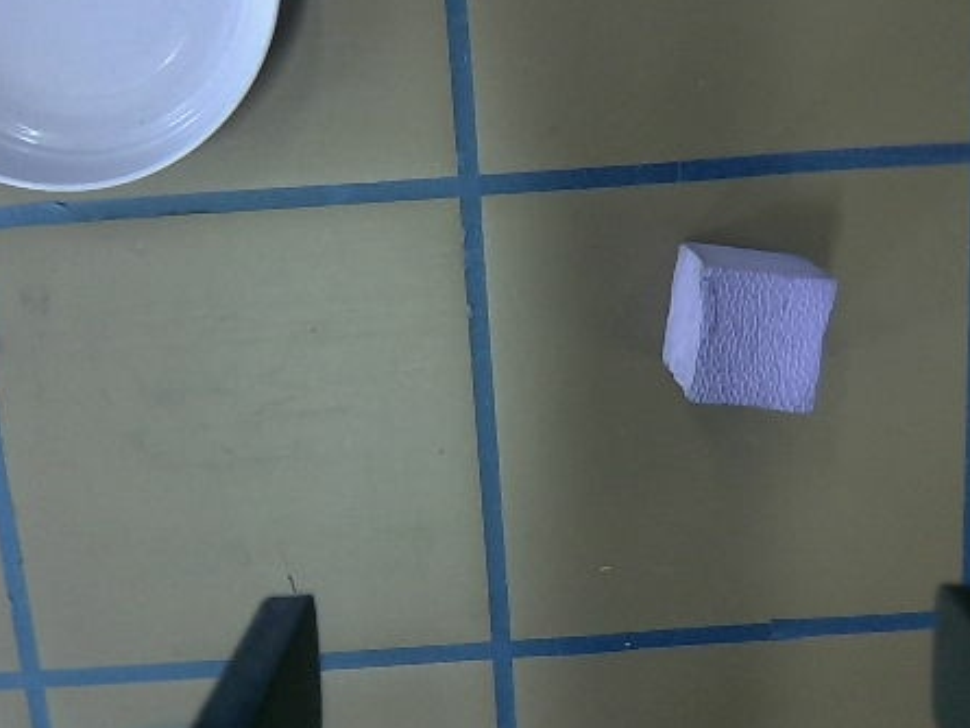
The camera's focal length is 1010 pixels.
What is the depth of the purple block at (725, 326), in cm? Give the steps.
True span ≈ 7.3 cm
Edge pixels: (668, 318), (825, 340)
Span in the image = √((825 - 668)² + (340 - 318)²) = 159 px
Distance = focal length × true span / span in the image = 1010 × 7.3 / 159 = 46.4 cm
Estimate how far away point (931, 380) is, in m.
0.492
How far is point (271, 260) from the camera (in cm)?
47.7
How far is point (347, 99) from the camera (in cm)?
46.3
